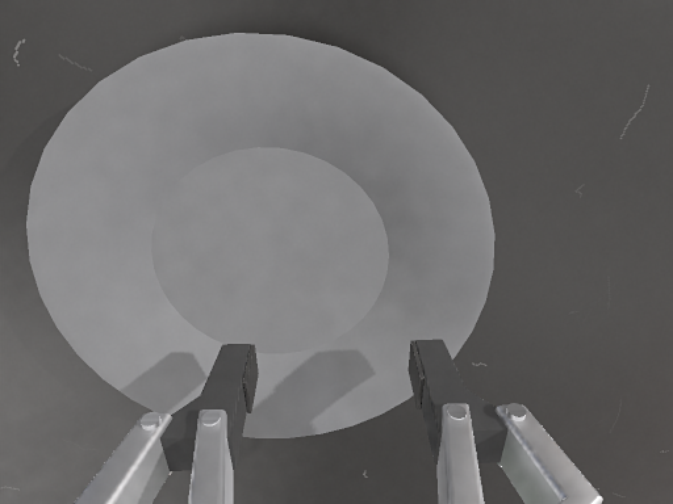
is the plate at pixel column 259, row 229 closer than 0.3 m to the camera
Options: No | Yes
Yes
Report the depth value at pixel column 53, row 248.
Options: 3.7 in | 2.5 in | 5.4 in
5.4 in
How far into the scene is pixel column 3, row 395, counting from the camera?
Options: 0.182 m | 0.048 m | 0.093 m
0.182 m
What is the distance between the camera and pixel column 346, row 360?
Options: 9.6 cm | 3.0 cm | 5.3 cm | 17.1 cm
17.1 cm
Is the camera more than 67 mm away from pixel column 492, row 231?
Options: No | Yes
Yes
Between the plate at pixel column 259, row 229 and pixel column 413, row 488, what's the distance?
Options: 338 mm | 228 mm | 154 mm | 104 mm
154 mm
